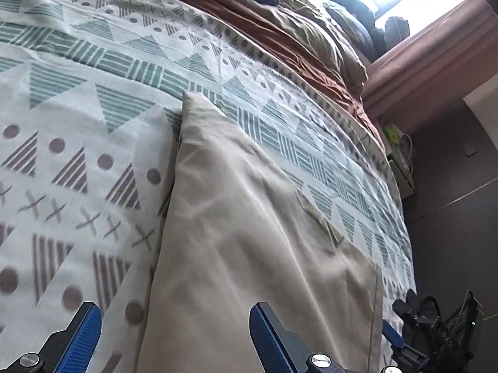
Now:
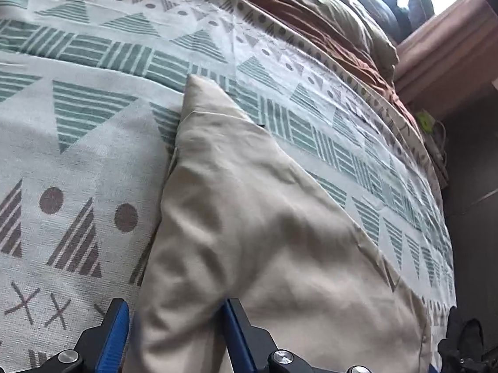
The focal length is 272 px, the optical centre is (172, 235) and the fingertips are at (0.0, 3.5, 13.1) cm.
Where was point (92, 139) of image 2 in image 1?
[128, 127]
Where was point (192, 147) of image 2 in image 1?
[193, 140]
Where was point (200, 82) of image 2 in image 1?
[194, 97]
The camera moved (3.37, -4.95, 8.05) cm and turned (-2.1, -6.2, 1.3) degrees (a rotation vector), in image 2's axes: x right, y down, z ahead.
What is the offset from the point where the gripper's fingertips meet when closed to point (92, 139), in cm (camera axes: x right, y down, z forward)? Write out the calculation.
Match in image 1: (128, 127)
Lens distortion: small
Without the rotation = (128, 127) rotated by (2.1, 6.2, -1.3) degrees = (155, 117)
Disparity in x = 155 − 92 = 63 px
Pixels from centre = 155 − 172 = -17 px
Depth = (focal length × move right − pixels from centre × move ahead) ÷ disparity = (272 × 3.37 − (-17) × 8.05) ÷ 63 = (916.64 − (-136.85)) ÷ 63 = 1053.49 ÷ 63 = 16.7 cm
Right of the camera ≈ -5.3 cm
Down from the camera ≈ -6.3 cm
From the fingertips = (right, down, depth) − fingertips = (-5.3, -6.3, 16.7) − (0.0, 3.5, 13.1) = (-5.3, -9.8, 3.6) cm
Would closing now pinch that exact spot? no
